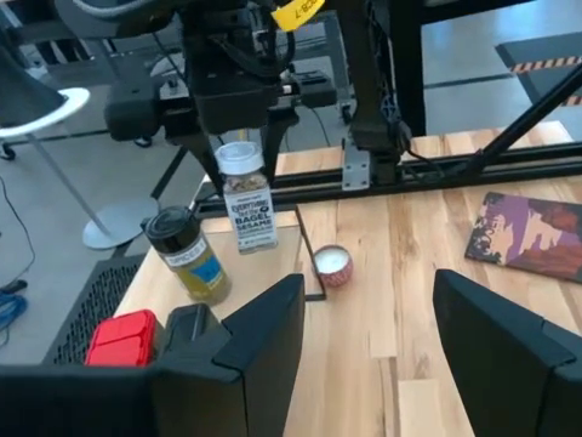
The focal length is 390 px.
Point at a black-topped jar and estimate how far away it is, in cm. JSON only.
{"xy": [173, 234], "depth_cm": 34.5}
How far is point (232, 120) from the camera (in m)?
0.28
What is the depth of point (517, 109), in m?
2.24
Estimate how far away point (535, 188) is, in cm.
67.9
